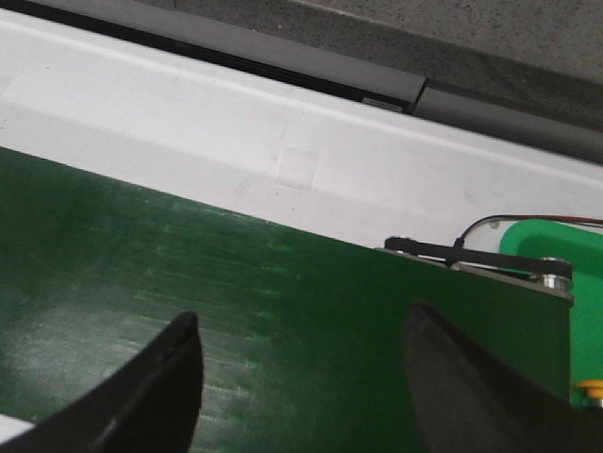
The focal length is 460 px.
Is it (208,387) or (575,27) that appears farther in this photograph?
(575,27)

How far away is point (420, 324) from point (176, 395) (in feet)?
0.171

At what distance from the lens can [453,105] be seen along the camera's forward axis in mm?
422

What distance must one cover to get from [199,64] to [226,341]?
11.00 inches

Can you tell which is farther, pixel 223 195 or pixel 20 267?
pixel 223 195

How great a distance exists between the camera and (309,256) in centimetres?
28.6

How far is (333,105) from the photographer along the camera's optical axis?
0.430 metres

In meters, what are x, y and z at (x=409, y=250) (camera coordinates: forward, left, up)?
(0.318, -0.076, -0.024)

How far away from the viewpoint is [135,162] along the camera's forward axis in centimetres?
37.8

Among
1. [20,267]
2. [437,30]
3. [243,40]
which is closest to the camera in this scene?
[20,267]

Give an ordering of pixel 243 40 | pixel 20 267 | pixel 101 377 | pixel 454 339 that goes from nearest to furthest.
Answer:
1. pixel 454 339
2. pixel 101 377
3. pixel 20 267
4. pixel 243 40

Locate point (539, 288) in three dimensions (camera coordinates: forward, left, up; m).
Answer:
(0.291, -0.150, -0.045)

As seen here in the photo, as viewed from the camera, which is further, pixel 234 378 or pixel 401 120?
pixel 401 120

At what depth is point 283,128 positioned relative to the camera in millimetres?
411

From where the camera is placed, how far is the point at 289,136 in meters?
0.408

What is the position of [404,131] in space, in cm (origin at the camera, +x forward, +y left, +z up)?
(42.3, -9.7, 7.6)

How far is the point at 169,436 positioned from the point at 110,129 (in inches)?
13.87

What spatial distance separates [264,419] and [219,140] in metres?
0.237

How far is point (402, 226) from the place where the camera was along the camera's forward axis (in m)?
0.375

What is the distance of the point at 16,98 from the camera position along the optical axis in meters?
0.397

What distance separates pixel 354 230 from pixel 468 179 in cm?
11.8

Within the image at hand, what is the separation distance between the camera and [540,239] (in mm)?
351

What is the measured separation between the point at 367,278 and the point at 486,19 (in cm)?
23.1
